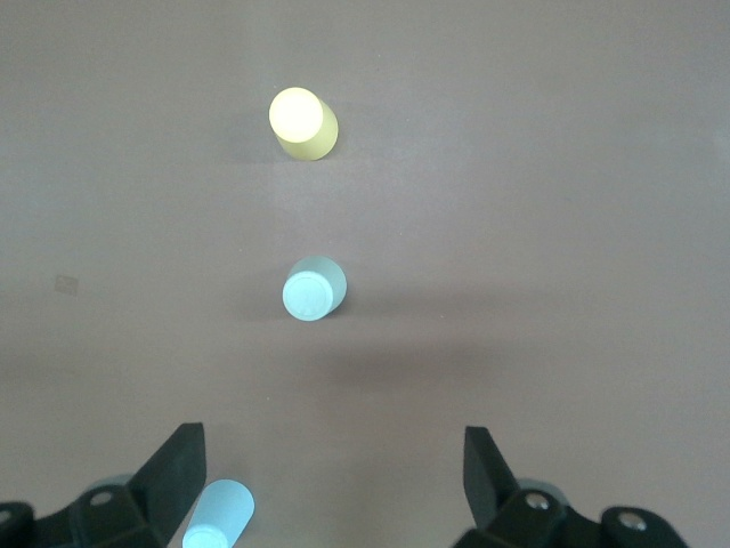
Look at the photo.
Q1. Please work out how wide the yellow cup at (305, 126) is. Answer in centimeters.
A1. Something like 6.2 centimeters.

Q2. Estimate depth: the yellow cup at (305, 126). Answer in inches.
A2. Approximately 18.3 inches.

